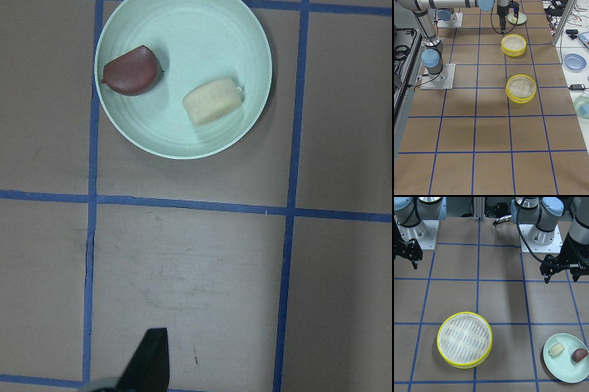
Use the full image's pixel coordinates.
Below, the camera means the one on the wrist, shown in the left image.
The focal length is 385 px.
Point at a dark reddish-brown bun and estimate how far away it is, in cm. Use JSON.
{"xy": [132, 70], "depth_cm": 41.7}
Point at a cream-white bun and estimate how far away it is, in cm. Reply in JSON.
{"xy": [212, 102], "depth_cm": 42.1}
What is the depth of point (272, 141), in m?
0.456
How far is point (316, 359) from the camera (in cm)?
47.4
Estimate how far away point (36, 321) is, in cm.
47.9
